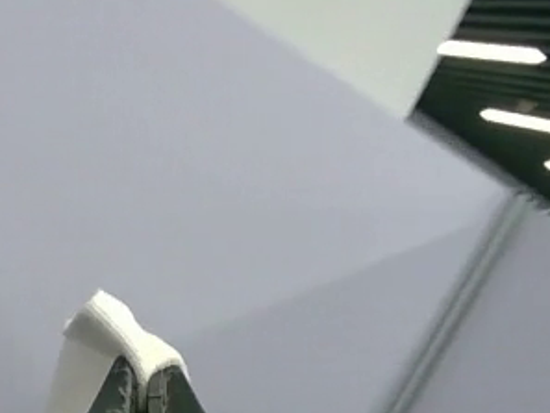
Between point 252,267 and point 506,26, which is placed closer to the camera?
point 252,267

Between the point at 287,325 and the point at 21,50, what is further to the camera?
the point at 287,325

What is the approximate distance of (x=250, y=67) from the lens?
899 mm

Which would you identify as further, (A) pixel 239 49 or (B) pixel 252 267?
(B) pixel 252 267

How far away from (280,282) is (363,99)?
266mm

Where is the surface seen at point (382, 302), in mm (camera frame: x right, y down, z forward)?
(158, 146, 1117)

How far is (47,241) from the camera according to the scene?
0.83m

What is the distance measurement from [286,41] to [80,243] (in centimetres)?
34.9

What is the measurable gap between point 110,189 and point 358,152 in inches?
13.74

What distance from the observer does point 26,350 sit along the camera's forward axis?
2.799 ft

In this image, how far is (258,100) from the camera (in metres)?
0.92

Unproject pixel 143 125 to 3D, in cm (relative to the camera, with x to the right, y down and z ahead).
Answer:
(-15.5, -9.5, 85.2)

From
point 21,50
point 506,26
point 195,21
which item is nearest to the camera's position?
point 21,50

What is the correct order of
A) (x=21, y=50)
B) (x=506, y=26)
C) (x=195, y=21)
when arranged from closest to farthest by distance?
(x=21, y=50), (x=195, y=21), (x=506, y=26)

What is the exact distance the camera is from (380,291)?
1109 millimetres

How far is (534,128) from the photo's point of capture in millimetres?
3250

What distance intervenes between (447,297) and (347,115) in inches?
14.58

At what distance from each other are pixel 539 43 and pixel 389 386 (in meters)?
1.97

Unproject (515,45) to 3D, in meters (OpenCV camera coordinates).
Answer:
(0.868, -0.582, 2.892)

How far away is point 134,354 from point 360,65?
922mm

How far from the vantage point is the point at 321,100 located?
3.163ft

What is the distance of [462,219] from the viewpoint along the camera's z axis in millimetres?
1153

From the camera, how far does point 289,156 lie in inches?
37.95
